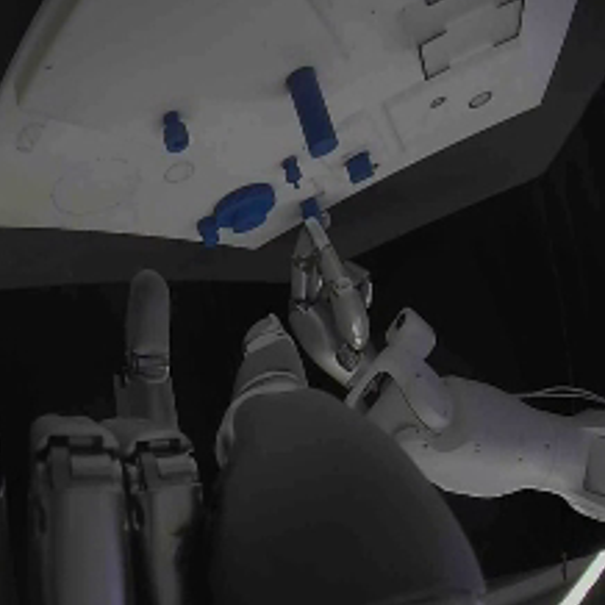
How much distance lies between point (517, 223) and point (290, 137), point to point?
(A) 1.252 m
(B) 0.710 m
(A)
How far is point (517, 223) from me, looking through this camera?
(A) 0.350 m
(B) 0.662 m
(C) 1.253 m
(C)
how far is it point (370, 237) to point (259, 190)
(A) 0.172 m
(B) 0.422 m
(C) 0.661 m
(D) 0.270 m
(B)
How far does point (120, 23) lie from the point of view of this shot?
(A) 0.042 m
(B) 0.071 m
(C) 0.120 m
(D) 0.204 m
(C)
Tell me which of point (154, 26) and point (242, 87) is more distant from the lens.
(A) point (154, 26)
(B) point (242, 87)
(B)
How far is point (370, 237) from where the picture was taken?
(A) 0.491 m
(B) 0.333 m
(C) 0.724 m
(C)
